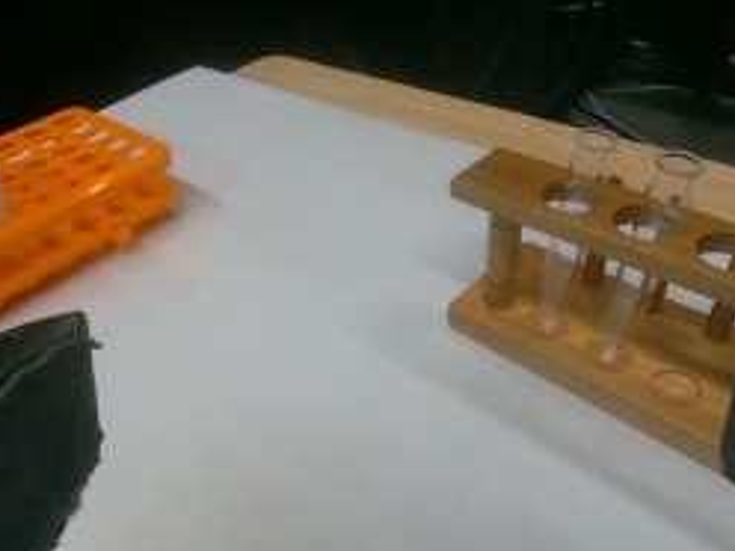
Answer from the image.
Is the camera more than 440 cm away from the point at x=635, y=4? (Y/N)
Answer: N.
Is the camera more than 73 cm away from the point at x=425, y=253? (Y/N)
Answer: N.
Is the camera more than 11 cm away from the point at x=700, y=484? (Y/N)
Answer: Y.
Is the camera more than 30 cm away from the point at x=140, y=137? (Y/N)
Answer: Y.
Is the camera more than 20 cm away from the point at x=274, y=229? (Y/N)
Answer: Y.
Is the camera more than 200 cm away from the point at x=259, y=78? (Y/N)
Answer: N.
